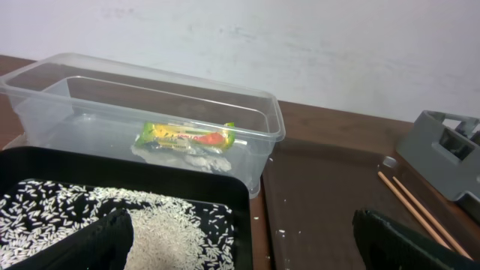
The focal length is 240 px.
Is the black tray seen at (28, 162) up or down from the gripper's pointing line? down
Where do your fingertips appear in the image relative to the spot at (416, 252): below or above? above
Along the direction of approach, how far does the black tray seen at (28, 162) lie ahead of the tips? around 15.8 cm
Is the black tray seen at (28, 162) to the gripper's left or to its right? left
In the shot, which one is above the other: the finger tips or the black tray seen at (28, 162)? the black tray seen at (28, 162)
